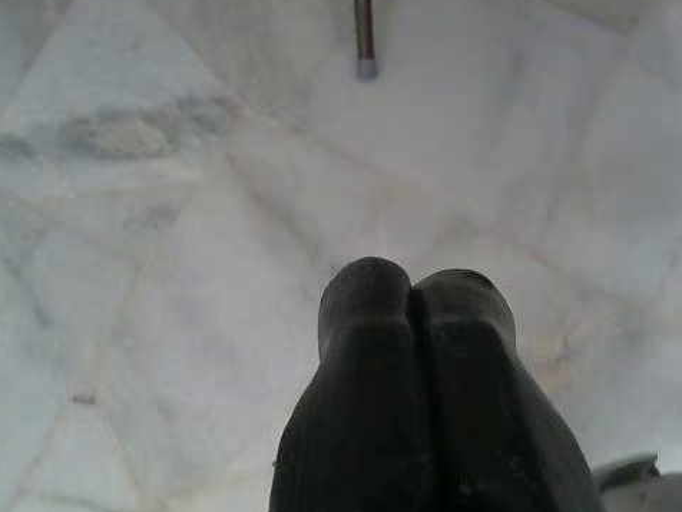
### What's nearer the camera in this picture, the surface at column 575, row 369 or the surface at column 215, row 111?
the surface at column 575, row 369

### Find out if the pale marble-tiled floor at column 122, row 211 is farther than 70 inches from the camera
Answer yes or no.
no

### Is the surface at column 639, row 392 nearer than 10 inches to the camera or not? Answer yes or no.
no

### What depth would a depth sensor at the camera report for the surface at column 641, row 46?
26 inches

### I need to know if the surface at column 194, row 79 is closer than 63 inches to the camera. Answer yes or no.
yes

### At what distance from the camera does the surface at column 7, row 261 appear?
31 inches

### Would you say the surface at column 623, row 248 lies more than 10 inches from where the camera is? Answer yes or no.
yes

